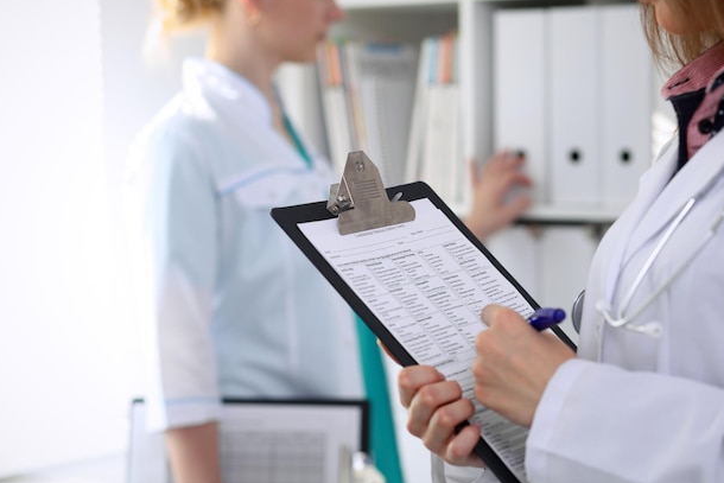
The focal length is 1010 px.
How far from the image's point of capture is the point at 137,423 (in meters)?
1.63

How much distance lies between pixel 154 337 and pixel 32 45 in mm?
812

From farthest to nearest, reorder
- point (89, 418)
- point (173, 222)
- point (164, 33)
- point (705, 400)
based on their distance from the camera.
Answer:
point (89, 418), point (164, 33), point (173, 222), point (705, 400)

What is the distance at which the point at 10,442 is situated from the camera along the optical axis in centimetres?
214

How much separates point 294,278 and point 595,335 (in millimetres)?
893

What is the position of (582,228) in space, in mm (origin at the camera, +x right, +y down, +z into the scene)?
(475, -28, 2182)

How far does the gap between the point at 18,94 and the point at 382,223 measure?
1.40m

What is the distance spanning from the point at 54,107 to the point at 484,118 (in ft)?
3.04

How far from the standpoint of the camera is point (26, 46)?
2.06 meters

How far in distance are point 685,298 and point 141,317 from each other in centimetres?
108

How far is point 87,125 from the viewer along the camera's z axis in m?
2.17

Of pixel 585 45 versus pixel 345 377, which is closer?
pixel 345 377

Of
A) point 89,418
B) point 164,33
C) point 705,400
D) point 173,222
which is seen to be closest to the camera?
point 705,400

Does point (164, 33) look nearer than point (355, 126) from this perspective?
Yes

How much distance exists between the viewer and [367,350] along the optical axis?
74.1 inches

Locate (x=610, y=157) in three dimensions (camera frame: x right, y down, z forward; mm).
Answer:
(526, -178, 2139)

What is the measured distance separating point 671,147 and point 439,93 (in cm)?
142

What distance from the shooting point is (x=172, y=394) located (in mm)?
1566

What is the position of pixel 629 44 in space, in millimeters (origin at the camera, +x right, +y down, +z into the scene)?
(551, -405, 2082)

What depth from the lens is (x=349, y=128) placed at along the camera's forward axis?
2381 millimetres

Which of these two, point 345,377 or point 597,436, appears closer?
point 597,436

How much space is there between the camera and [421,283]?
861 mm

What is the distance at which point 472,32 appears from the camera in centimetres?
216
